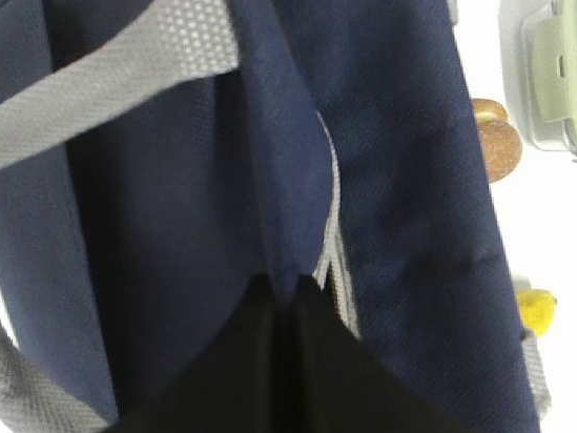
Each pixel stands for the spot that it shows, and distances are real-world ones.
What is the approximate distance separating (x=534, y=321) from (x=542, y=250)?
0.065 m

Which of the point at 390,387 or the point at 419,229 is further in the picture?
the point at 419,229

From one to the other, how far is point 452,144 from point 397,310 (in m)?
0.047

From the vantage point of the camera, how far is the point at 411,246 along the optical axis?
0.136 meters

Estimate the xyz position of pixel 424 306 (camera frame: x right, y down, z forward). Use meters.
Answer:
(0.036, 0.024, 0.139)

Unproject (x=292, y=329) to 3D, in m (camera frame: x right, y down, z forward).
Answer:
(0.001, 0.021, 0.097)

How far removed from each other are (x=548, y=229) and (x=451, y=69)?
361 mm

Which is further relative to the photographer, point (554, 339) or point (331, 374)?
point (554, 339)

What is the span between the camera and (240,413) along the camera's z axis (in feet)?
0.220

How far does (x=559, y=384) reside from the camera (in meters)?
0.432

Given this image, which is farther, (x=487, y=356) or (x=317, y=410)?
(x=487, y=356)

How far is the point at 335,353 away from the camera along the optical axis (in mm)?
86

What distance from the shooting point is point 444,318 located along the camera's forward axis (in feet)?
0.450

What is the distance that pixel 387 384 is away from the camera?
7.8 centimetres

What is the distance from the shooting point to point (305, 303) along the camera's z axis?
0.104m

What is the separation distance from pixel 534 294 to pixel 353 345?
14.58 inches

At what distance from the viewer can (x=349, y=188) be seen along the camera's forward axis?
13.4cm

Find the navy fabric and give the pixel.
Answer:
[380, 116]
